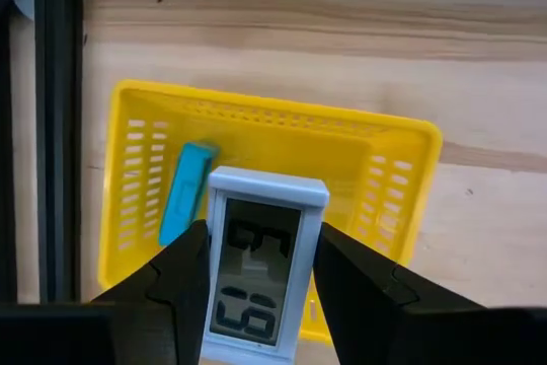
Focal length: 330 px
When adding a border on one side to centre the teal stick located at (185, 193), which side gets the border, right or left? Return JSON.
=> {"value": "left"}
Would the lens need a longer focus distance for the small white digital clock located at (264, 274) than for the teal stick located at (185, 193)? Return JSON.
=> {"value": "no"}
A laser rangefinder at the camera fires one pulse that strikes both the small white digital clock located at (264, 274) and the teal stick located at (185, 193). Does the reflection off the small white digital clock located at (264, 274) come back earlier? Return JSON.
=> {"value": "yes"}
